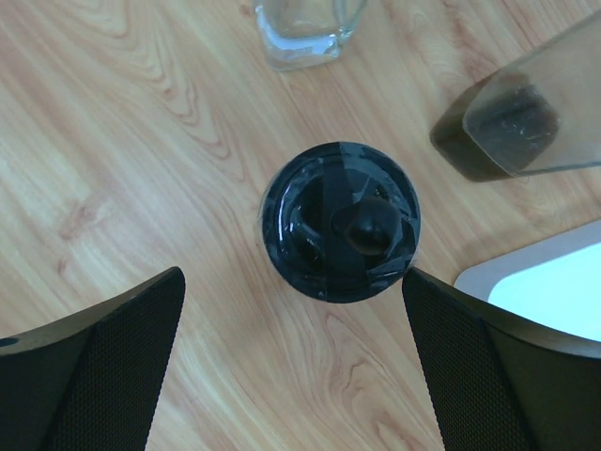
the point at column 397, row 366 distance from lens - 25.4 cm
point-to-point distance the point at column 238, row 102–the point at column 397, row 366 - 21.1 cm
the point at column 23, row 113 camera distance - 22.4 cm
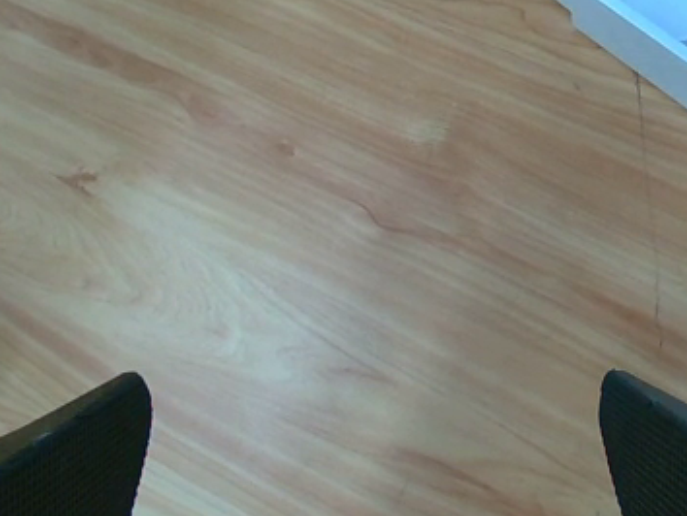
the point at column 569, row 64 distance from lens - 32.4 cm
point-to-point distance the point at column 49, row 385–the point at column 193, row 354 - 8.0 cm
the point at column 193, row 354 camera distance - 35.7 cm
